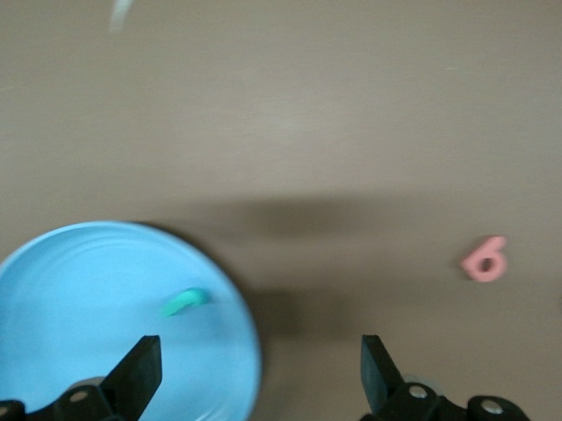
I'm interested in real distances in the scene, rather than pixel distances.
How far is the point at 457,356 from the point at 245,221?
19.0cm

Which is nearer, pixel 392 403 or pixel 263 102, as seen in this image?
pixel 392 403

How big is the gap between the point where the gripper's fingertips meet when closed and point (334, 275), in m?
0.10

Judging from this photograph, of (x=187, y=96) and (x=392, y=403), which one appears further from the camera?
(x=187, y=96)

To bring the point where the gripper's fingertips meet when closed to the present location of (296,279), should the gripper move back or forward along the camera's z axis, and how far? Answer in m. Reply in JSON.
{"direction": "forward", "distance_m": 0.085}

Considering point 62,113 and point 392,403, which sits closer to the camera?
point 392,403

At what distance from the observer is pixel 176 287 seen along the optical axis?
0.796 feet

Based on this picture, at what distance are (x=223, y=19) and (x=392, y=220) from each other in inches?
7.10

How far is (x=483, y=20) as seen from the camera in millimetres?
225

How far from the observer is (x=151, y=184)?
0.24 metres

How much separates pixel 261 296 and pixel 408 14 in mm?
220

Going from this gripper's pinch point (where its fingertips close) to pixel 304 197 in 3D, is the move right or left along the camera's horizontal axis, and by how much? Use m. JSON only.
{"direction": "right", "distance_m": 0.025}

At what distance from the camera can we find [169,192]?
24.2 centimetres

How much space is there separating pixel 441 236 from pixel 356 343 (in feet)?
0.33

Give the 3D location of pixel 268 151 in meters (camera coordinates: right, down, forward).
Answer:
(-0.011, -0.044, 0.238)

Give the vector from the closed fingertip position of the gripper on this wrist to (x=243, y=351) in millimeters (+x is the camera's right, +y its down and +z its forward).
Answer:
(-18, 34, 75)

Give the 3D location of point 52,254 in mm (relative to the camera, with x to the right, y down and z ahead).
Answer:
(-161, 28, 234)

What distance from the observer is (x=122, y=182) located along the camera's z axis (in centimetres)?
24.2

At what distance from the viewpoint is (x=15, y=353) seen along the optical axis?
0.24m

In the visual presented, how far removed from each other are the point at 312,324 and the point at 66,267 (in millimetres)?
182

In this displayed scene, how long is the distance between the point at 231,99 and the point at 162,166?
0.222 ft

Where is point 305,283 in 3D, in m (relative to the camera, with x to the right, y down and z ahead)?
(0.016, 0.051, 0.250)

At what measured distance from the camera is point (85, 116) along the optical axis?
0.24 m

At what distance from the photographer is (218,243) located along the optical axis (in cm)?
24.6

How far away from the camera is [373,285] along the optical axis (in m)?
0.25
